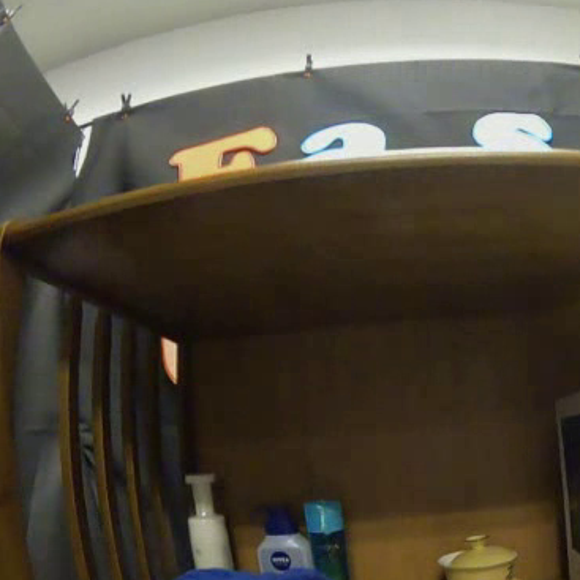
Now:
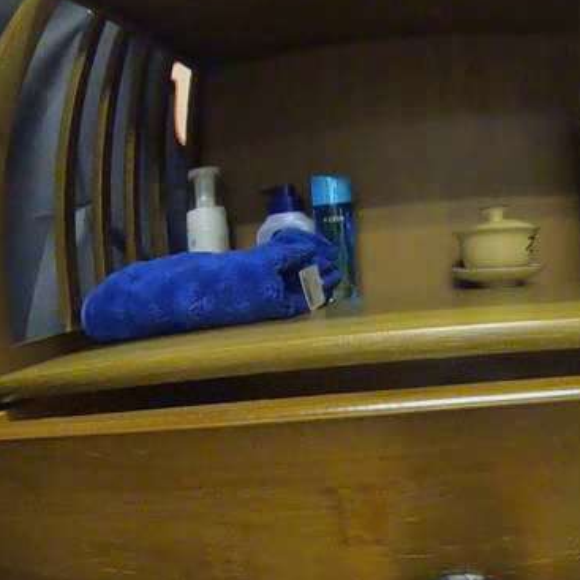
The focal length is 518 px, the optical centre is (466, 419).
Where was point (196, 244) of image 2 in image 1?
[201, 554]
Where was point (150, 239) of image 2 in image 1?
[156, 535]
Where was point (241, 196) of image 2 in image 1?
[236, 498]
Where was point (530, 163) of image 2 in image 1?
[508, 467]
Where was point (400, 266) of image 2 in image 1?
[390, 575]
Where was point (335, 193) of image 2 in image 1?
[328, 520]
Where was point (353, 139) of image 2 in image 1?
[339, 440]
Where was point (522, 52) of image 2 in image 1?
[498, 342]
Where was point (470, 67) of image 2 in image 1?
[448, 363]
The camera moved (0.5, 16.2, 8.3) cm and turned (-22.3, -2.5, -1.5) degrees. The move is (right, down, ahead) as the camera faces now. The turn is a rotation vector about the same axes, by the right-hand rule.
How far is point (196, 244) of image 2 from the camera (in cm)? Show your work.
In image 1: (201, 554)
Lens distortion: too large to triangulate
Estimated depth ~ 46.5 cm
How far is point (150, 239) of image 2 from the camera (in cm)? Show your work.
In image 1: (156, 535)
Lens distortion: too large to triangulate
Estimated depth ~ 40.6 cm
